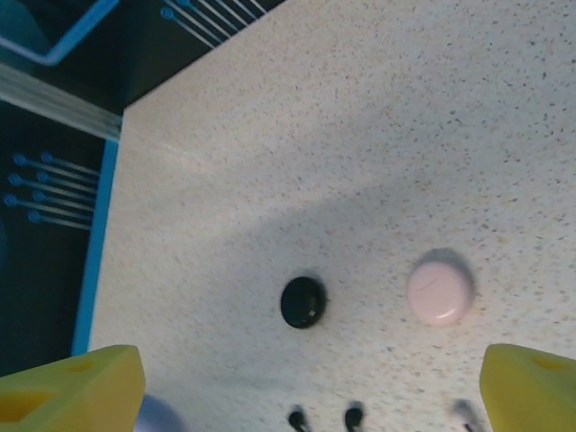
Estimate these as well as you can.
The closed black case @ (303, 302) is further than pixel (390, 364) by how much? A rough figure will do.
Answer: 51 mm.
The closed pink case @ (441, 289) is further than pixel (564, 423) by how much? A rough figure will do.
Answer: 234 mm.
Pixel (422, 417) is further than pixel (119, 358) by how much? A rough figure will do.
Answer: 217 mm.
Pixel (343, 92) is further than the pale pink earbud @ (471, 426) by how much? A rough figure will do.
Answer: 161 mm.
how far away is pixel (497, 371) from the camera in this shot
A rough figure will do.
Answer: 84 mm.
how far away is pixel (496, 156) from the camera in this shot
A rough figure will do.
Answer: 313 mm.
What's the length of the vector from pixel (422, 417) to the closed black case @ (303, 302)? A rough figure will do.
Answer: 135 mm.
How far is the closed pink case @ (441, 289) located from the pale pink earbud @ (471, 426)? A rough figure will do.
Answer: 94 mm.
